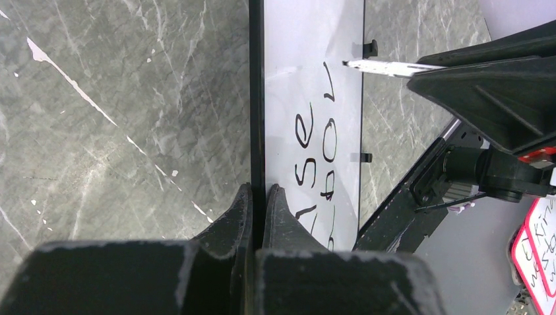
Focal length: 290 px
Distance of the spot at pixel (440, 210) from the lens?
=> 52.1 centimetres
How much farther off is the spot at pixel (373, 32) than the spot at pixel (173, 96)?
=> 11.1 centimetres
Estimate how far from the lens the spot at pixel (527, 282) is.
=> 64.9 centimetres
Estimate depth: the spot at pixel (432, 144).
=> 50.0 centimetres
